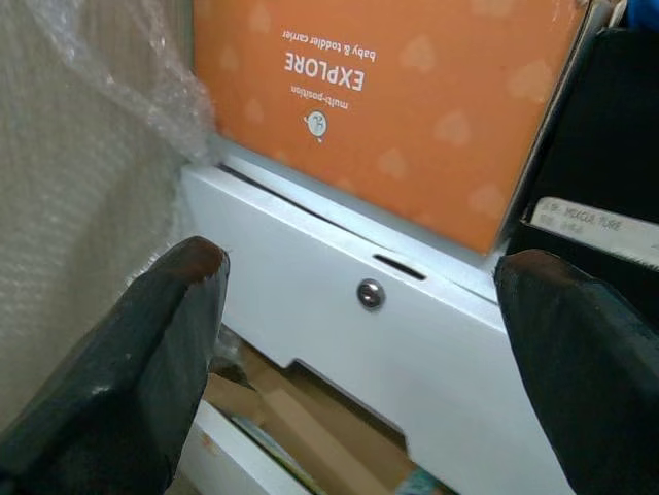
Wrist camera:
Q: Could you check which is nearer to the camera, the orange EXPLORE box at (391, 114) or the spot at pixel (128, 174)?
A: the orange EXPLORE box at (391, 114)
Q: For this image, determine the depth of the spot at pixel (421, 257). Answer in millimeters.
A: 271 mm
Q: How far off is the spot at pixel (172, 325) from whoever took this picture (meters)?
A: 0.065 m
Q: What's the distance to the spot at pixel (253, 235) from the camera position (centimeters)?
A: 33.1 cm
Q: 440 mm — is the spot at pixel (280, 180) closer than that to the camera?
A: yes
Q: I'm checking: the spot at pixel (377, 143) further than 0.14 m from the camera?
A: yes
